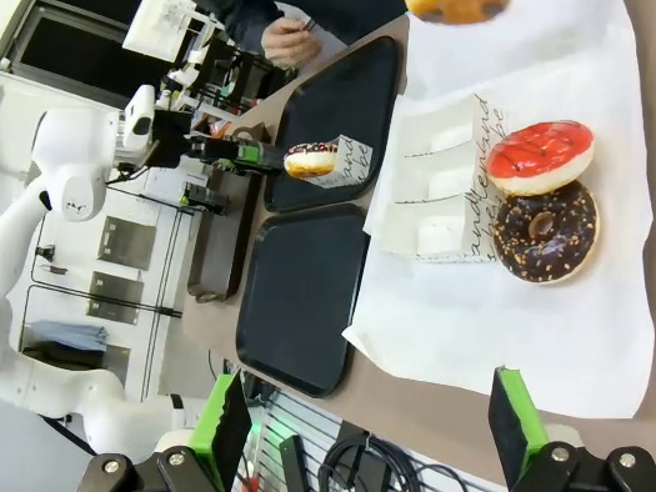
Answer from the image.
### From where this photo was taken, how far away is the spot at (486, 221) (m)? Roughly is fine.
0.38 m

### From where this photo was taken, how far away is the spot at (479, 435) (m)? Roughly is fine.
0.38 m

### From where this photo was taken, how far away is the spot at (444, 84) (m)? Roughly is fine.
0.49 m

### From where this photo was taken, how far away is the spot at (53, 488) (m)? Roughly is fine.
3.22 m

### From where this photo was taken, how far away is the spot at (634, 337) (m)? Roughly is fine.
0.27 m

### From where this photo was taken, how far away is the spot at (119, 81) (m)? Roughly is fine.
3.75 m

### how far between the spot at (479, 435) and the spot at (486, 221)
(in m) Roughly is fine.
0.20 m

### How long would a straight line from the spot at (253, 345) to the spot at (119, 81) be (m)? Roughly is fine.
3.90 m

